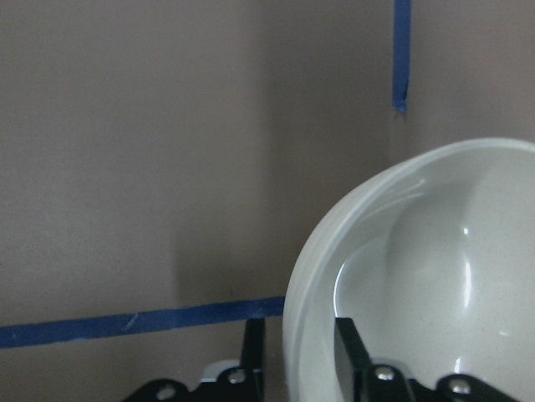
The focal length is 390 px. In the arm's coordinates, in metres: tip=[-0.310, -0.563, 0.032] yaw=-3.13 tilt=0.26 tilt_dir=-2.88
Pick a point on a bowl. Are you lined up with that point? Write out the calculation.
Bowl: at (435, 268)
Where the gripper would land: (276, 313)
Gap right in the image ≈ 0.087 m
Gap up in the image ≈ 0.018 m
Image right, in the arm's axes = (cos(yaw), sin(yaw)) = (cos(-3.13), sin(-3.13)) = (-1.000, -0.012)
Image up, in the arm's axes = (-sin(yaw), cos(yaw)) = (0.012, -1.000)
Move = gap right × image right + gap up × image up = 0.087 × (-1.000, -0.012) + 0.018 × (0.012, -1.000) = (-0.087, -0.019) m
New position = tip + move = (-0.310, -0.563) + (-0.087, -0.019) = (-0.397, -0.582) m
Distance to move = √((-0.087)² + (-0.019)²) = 0.089 m
Lined up (within 0.02 m)? 0.089 ≥ 0.02, so no
